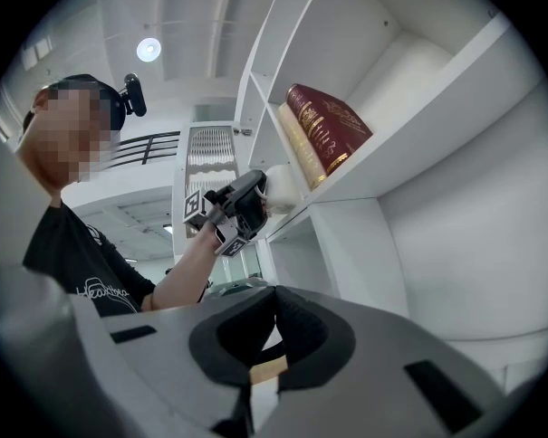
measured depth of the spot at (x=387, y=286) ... 21 centimeters.
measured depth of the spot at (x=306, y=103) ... 19 centimeters.
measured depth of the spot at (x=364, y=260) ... 21 centimeters.
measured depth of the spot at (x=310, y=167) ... 21 centimeters.
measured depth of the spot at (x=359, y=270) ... 20 centimeters.
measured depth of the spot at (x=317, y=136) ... 19 centimeters.
